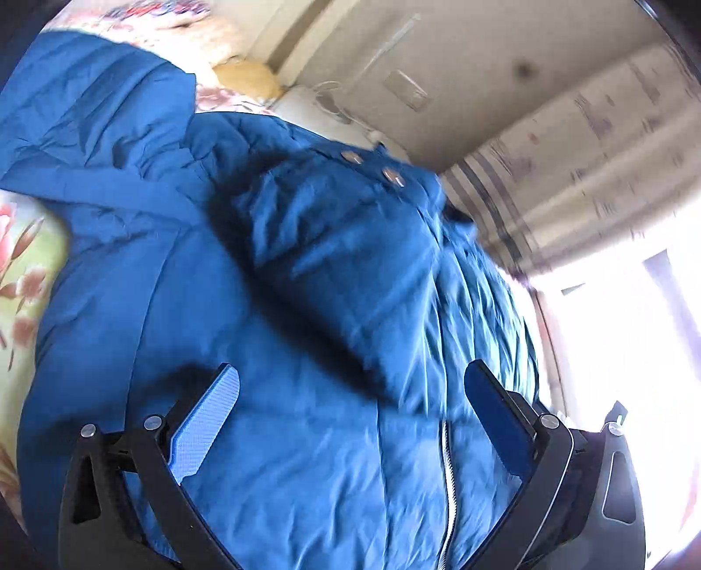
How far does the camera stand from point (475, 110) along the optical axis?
2.661ft

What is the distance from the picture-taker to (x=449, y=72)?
0.69 metres

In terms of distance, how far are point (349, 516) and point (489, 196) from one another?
35.70 inches

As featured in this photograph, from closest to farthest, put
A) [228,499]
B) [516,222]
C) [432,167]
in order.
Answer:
[228,499], [516,222], [432,167]

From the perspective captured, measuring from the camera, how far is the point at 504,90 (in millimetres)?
703

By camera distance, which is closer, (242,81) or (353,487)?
(353,487)

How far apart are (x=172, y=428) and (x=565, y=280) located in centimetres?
75.4

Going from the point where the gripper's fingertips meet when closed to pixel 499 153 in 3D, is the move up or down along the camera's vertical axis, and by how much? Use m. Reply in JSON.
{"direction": "up", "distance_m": 0.472}

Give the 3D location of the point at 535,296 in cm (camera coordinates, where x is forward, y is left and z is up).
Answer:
(57.5, -46.5, -1.6)

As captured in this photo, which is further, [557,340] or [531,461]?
[557,340]

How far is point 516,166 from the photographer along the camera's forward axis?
679mm

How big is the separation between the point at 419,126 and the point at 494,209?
1.467 ft

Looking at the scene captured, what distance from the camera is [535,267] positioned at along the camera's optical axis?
1.715 ft

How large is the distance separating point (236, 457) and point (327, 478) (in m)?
0.05

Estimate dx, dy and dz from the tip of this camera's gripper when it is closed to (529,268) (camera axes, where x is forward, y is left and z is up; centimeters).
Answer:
(40.2, -41.4, 8.7)

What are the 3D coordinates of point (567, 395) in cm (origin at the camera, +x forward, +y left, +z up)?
(43.4, -48.8, -23.8)

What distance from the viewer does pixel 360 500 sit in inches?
4.37

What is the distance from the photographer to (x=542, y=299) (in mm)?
569

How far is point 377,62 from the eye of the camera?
0.69 meters

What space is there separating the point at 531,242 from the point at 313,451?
71.2 centimetres

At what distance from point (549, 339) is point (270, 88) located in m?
0.96

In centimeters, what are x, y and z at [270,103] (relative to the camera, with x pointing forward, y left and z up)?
(53.7, 20.2, 46.5)

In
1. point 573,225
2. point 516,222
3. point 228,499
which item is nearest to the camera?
point 228,499

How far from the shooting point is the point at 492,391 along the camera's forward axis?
0.287 ft

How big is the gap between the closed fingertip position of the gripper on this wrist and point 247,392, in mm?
53

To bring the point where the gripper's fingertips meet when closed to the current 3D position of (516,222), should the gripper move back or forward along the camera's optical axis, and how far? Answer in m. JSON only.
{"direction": "forward", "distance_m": 0.527}
